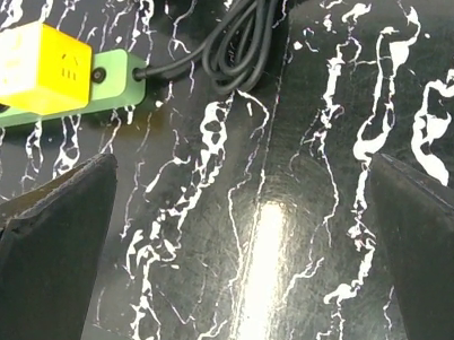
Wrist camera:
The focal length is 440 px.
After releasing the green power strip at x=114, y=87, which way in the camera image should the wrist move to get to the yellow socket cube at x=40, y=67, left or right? Left.
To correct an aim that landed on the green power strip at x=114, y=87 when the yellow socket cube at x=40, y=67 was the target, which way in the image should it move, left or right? Left.
